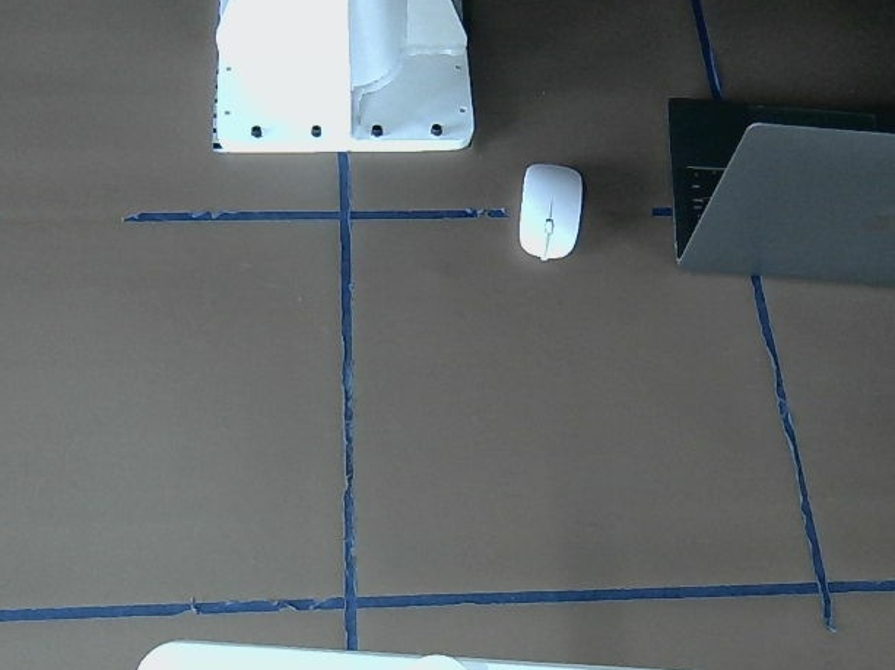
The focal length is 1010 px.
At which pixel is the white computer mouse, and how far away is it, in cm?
(549, 226), 97.3 cm
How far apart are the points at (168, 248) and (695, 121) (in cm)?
56.3
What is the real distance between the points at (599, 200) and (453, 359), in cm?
24.0
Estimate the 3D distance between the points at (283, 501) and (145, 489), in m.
0.12
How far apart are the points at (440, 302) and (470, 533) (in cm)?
23.6
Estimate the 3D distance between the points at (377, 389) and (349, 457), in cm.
7.4
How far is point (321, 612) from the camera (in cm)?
83.1
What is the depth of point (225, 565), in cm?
84.3
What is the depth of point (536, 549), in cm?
86.4
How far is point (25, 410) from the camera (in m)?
0.89
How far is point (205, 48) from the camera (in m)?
1.07
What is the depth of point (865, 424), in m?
0.93
